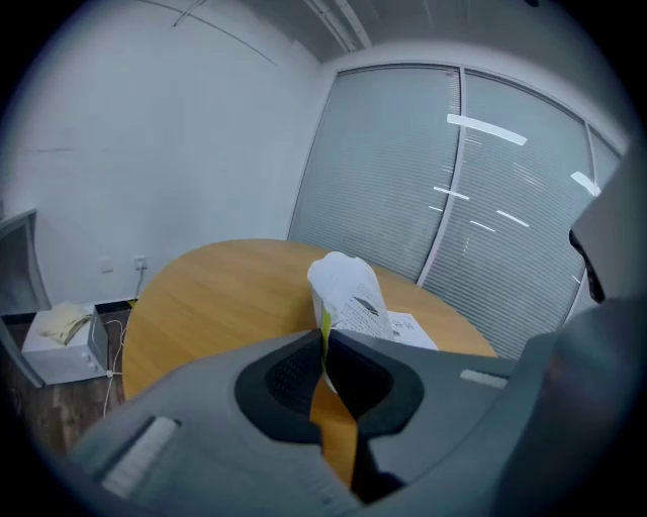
1. Which is the more distant of the spot at pixel x=333, y=203 and the spot at pixel x=431, y=252?
spot at pixel x=333, y=203
2. Estimate depth: the spot at pixel x=295, y=261. I need it in inches. Number only.
21.8
3. Estimate depth: the spot at pixel x=221, y=137. I need it in inches. Number only.
31.4
4. Estimate the camera's range to the spot at pixel x=338, y=194. I need it in inches. Number only.
42.4
5. Tell me the distance from the viewpoint to the spot at pixel x=372, y=121. I need it in inches. Number only.
34.5
6. What is the distance between the camera and the spot at pixel x=245, y=169, in inches? Number only.
40.2
